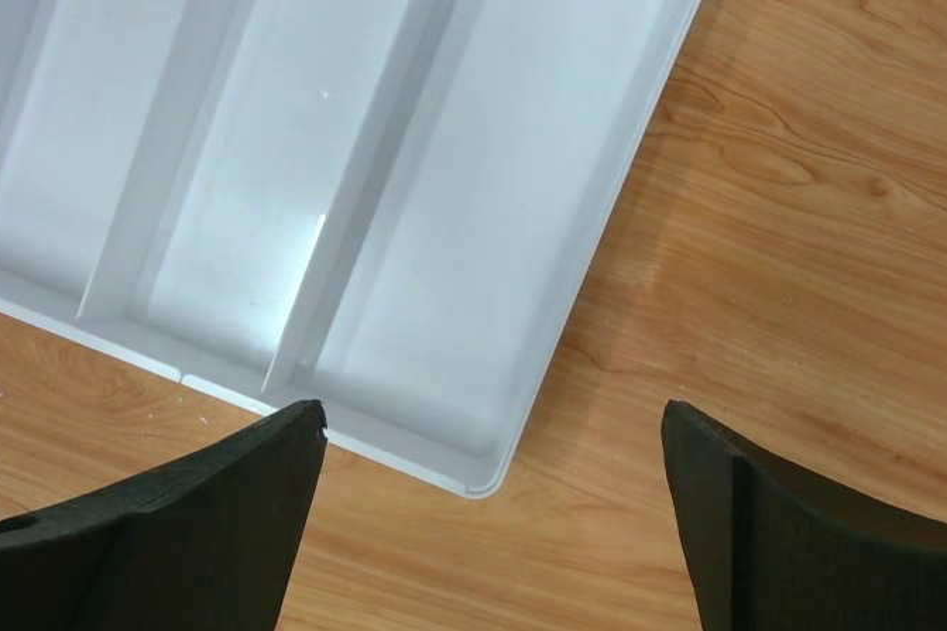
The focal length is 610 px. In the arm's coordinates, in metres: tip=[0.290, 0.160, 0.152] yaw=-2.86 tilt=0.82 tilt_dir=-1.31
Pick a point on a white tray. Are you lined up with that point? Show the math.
White tray: pixel (275, 184)
Going straight down, the gripper lands at: (498, 364)
Gap right in the picture ≈ -0.100 m
Gap up in the picture ≈ 0.082 m
Picture right, in the arm's axes = (cos(yaw), sin(yaw)) = (cos(-2.86), sin(-2.86)) = (-0.961, -0.278)
Picture up, in the arm's axes = (-sin(yaw), cos(yaw)) = (0.278, -0.961)
Move = gap right × picture right + gap up × picture up = -0.100 × (-0.961, -0.278) + 0.082 × (0.278, -0.961) = (0.119, -0.051) m
New position = tip + move = (0.290, 0.160) + (0.119, -0.051) = (0.409, 0.109) m
Length of the move = √(0.119² + (-0.051)²) = 0.129 m
Lined up (within 0.02 m)? 0.129 ≥ 0.02, so no
